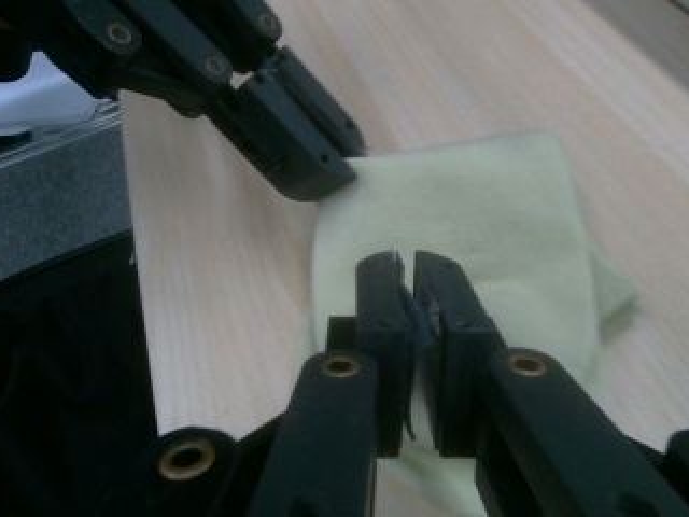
Q1. Distance of pixel (x=113, y=220) from the lens?
A1. 1.043 m

Q2. Pixel (x=229, y=304) vs pixel (x=78, y=444): is the first one nearer the camera? Yes or no?
A2. yes

Q3. Which is farther from the spot the photo was taken from, pixel (x=54, y=104) or pixel (x=655, y=427)?
A3. pixel (x=54, y=104)

Q4. From where this photo was taken, how far away is pixel (x=623, y=291)?
A4. 0.142 m

Q5. From this vantage point, how far off is pixel (x=248, y=175)?
A5. 0.192 m

